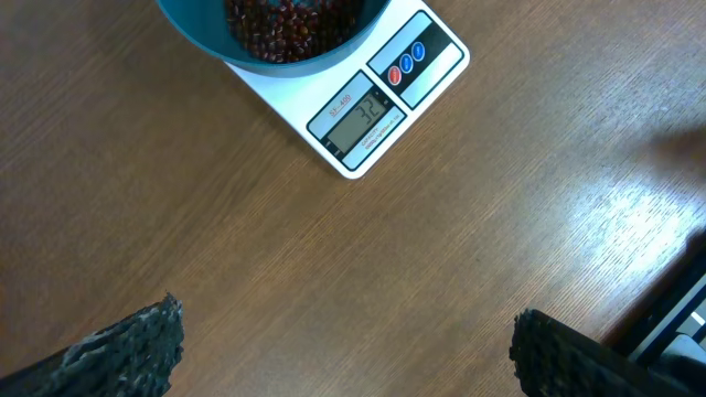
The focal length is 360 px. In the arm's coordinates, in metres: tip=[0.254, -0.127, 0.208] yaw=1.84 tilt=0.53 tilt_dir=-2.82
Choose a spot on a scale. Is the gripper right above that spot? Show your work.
Scale: at (351, 106)
Spot straight below the gripper: (360, 257)
Offset right in the picture ≈ -0.008 m
Offset up in the picture ≈ 0.127 m
Picture right, in the arm's axes = (cos(yaw), sin(yaw)) = (cos(1.84), sin(1.84)) = (-0.266, 0.964)
Picture up, in the arm's axes = (-sin(yaw), cos(yaw)) = (-0.964, -0.266)
Move = offset right * picture right + offset up * picture up = -0.008 * (-0.266, 0.964) + 0.127 * (-0.964, -0.266) = (-0.120, -0.041) m
Goal = tip + move = (0.254, -0.127) + (-0.120, -0.041) = (0.134, -0.168) m
Distance to move = sqrt((-0.120)^2 + (-0.041)^2) = 0.127 m
Lined up (within 0.02 m)? 0.127 >= 0.02, so no
